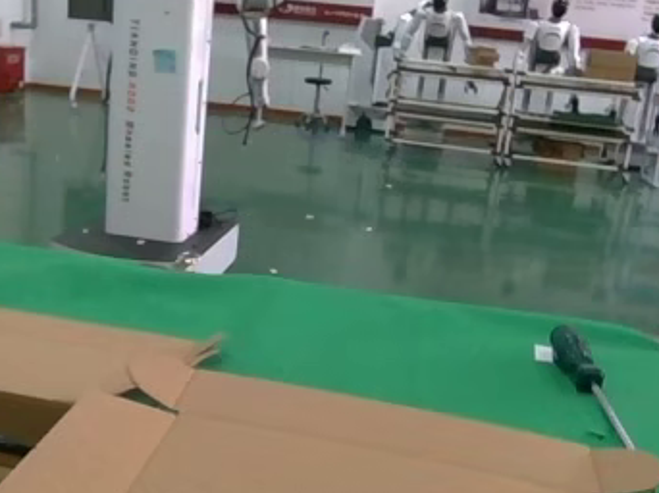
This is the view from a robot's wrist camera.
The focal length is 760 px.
Q1. Distance of the point at column 141, row 45 relative to the point at column 632, row 251 in m?
A1. 3.04 m

Q2. How far off is the point at column 116, row 222 from whoever took this picture in m?
A2. 2.57 m

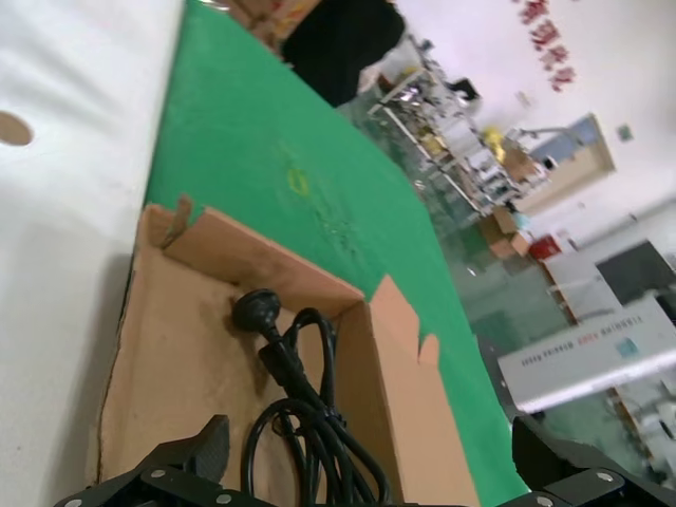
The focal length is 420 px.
Q3. Distance of the box floor at column 174, row 350 relative to the point at column 152, row 134 in m?
A3. 0.20 m

Q4. How far off is the point at column 152, row 134 from whoever took this picture in m?
A4. 0.36 m

